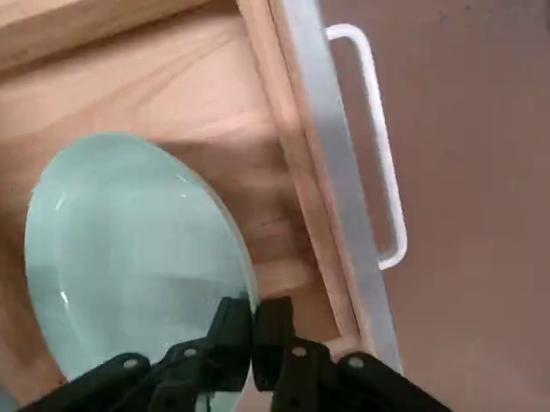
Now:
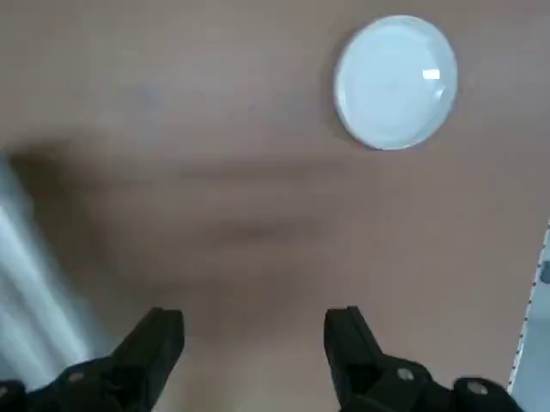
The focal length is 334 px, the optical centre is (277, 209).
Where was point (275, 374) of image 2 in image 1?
[429, 310]
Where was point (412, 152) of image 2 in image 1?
out of view
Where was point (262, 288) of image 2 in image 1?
[435, 217]
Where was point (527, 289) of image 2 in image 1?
out of view
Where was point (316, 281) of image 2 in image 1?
[493, 212]
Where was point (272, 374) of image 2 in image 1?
[426, 310]
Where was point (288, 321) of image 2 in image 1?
[454, 255]
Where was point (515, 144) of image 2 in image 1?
out of view
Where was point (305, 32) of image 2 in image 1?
out of view
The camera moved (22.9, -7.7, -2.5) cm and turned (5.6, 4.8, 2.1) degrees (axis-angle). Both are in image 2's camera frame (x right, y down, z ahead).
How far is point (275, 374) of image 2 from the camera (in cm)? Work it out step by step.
Same point in image 1: (429, 310)
Lens distortion: small
Corrected for the turn = (429, 310) rotated by (-5.6, -4.8, -2.1) degrees = (405, 337)
Disparity in x = 405 - 275 = 130 px
Pixels from centre = 405 - 277 = 128 px
Depth = (focal length × move right - pixels from centre × move ahead) / disparity = (334 × 22.9 - 128 × (-2.5)) / 130 = (7648.6 - (-320)) / 130 = 7968.6 / 130 = 61.3 cm
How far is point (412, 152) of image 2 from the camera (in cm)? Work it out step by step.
Same point in image 1: out of view, so can't triangulate
Depth by eye ≈ 53.3 cm
